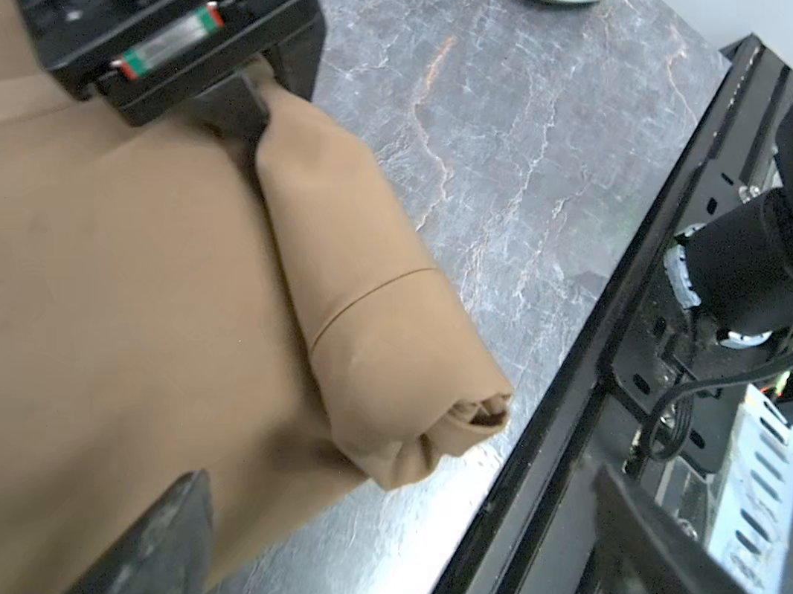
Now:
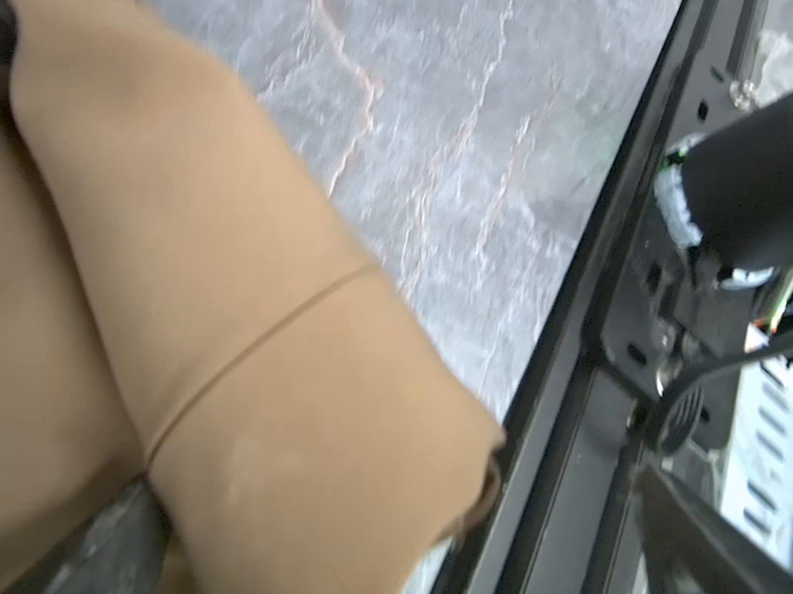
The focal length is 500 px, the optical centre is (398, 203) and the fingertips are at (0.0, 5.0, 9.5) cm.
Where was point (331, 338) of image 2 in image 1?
[410, 296]
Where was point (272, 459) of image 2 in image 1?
[374, 349]
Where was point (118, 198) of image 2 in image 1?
[304, 212]
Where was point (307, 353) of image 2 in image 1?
[397, 301]
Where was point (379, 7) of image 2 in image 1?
[454, 116]
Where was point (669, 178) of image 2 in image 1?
[676, 253]
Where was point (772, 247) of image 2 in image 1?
[755, 310]
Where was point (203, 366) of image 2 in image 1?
[344, 299]
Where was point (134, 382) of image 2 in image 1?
[306, 307]
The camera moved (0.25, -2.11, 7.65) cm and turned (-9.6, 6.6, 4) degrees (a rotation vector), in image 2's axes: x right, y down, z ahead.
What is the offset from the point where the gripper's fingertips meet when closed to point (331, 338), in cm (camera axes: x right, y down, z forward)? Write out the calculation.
In image 1: (410, 296)
Lens distortion: small
Without the rotation = (410, 296) rotated by (9.6, -6.6, -4) degrees = (356, 212)
Parallax in y = 212 - 338 = -126 px
Pixels from centre = 212 - 203 = 9 px
Depth = (focal length * move down - pixels from centre * move ahead) / parallax = (500 * (-2.11) - 9 * 7.65) / (-126) = (-1055 - 68.85) / (-126) = -1123.85 / (-126) = 8.9 cm
Right of the camera = (x - centre x) * depth / focal length = (331 - 398) * 8.9 / 500 = -1.2 cm
Down from the camera = (y - centre y) * depth / focal length = (338 - 203) * 8.9 / 500 = 2.4 cm
Offset = (right, down, depth) - fingertips = (-1.2, 2.4, 8.9) - (0.0, 5.0, 9.5) = (-1.2, -2.6, -0.6) cm
Would the fingertips close on that exact spot? no
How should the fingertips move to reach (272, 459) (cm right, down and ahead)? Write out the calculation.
In image 1: (374, 349)
Lens distortion: small
Without the rotation = (374, 349) rotated by (9.6, -6.6, -4) degrees = (325, 266)
Parallax in y = 266 - 459 = -193 px
Pixels from centre = 266 - 203 = 63 px
Depth = (focal length * move down - pixels from centre * move ahead) / parallax = (500 * (-2.11) - 63 * 7.65) / (-193) = (-1055 - 481.95) / (-193) = -1536.95 / (-193) = 8.0 cm
Right of the camera ~ -2.0 cm
Down from the camera ~ 3.8 cm
Offset = (right, down, depth) - fingertips = (-2.0, 3.8, 8.0) - (0.0, 5.0, 9.5) = (-2.0, -1.2, -1.5) cm
Would the fingertips close on that exact spot? maybe
